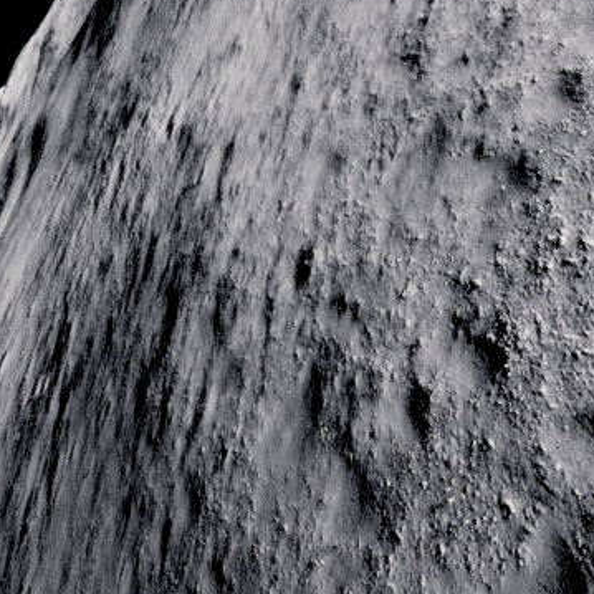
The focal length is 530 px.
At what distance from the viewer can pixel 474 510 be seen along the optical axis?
16.0 ft

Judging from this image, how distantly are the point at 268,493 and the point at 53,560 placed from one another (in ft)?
29.0

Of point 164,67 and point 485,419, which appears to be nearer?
point 485,419

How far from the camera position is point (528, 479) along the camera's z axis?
452 centimetres

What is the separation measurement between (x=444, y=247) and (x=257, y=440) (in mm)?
4077

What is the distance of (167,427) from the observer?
35.7 ft

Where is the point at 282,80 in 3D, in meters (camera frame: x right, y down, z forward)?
(-0.32, -5.54, 13.33)

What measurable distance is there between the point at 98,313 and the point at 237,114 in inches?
309

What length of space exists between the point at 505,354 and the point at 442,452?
1196mm

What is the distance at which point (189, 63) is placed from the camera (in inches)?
902

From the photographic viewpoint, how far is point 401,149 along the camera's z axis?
797 centimetres

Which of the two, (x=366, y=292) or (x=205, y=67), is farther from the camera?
(x=205, y=67)

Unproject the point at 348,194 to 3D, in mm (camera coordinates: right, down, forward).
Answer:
(891, -1717, 8676)

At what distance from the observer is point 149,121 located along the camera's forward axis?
948 inches

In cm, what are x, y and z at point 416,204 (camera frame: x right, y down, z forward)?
(169, -130, 716)

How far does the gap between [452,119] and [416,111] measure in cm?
96

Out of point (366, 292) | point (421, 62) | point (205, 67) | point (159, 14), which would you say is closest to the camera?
point (366, 292)

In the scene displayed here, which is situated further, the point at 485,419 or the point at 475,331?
the point at 475,331

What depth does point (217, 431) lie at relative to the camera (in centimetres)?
928

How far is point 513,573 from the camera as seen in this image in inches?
172

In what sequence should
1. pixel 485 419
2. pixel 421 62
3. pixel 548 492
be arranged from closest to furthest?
1. pixel 548 492
2. pixel 485 419
3. pixel 421 62

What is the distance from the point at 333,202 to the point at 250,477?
451cm

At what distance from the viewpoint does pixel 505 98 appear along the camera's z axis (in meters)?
6.52
